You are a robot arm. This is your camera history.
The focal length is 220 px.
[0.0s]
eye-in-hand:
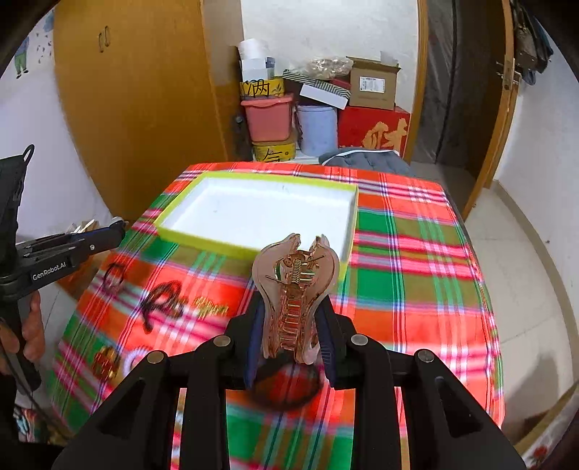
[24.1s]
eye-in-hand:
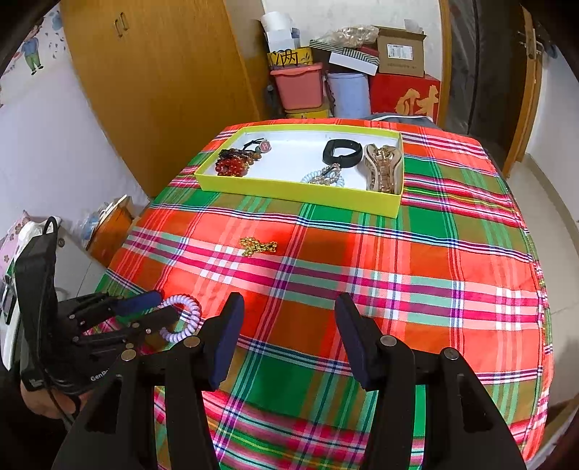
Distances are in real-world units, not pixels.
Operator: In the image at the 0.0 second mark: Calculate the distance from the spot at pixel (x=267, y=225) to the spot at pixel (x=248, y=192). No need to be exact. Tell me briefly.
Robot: It comes to 94 millimeters.
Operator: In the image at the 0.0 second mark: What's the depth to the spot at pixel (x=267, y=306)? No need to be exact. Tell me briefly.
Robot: Estimated at 117 millimeters.
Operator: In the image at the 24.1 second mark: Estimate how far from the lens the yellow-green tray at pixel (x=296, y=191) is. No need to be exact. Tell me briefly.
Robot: Approximately 247 millimeters.
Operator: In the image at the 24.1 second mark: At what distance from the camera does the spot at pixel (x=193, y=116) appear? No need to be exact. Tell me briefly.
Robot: The spot at pixel (x=193, y=116) sits about 713 millimeters away.
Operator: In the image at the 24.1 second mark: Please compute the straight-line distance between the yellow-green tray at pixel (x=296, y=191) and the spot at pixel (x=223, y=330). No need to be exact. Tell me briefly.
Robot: I'd say 191 millimeters.
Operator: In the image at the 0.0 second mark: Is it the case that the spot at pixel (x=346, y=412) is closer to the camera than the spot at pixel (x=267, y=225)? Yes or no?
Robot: Yes.
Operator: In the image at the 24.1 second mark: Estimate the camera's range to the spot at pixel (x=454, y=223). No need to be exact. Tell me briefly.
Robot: That's 199 millimeters.
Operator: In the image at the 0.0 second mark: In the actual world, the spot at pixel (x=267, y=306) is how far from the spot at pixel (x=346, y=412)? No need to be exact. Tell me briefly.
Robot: It's about 136 millimeters.
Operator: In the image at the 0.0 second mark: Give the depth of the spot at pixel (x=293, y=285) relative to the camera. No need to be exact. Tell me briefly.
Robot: 119 millimeters from the camera.
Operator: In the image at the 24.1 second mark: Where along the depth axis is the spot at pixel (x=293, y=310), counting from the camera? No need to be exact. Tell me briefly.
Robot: 184 millimeters, roughly.
